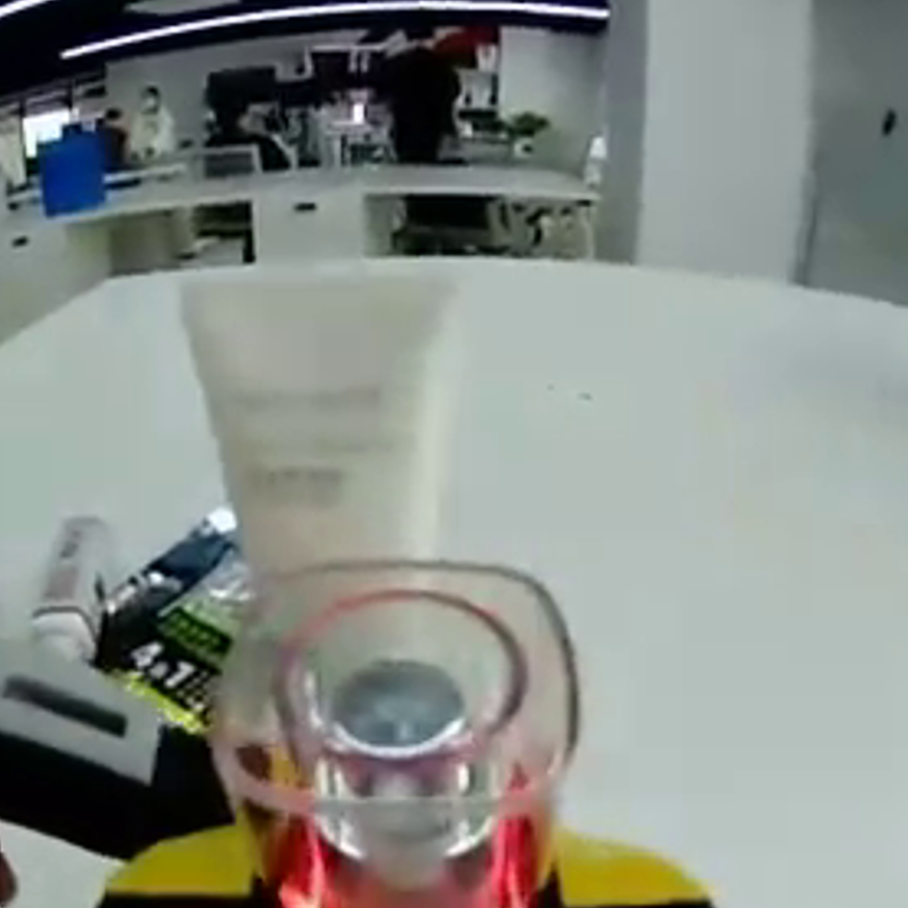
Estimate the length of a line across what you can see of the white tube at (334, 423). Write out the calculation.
Actual size ≈ 5.4 cm
Endpoints: (213, 429), (448, 418)
Size in pixels = √((448 - 213)² + (429 - 418)²) = 235 px
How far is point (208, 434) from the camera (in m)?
0.51
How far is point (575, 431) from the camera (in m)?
0.50
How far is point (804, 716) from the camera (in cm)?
26.4
